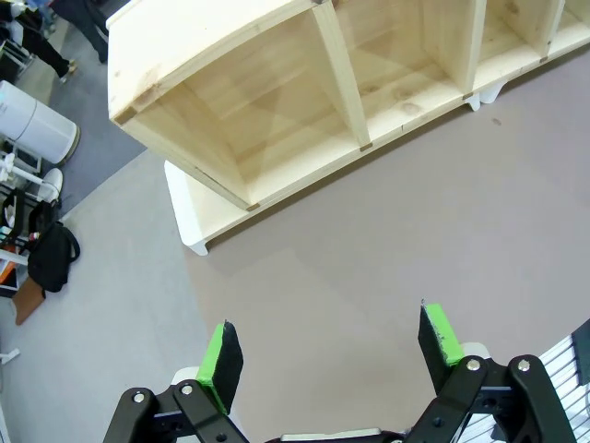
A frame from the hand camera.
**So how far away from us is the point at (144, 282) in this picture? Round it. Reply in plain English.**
The camera is separated from the point at (144, 282) by 164 centimeters.

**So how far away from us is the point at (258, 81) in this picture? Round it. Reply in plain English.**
The camera is separated from the point at (258, 81) by 51 centimeters.

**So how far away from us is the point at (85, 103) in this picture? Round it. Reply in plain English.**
The camera is separated from the point at (85, 103) by 231 centimeters.

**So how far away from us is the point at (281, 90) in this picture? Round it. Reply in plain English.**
The camera is separated from the point at (281, 90) by 53 centimeters.

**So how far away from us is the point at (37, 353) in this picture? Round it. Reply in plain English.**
The camera is separated from the point at (37, 353) by 183 centimeters.

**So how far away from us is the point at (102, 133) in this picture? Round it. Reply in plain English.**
The camera is separated from the point at (102, 133) by 209 centimeters.

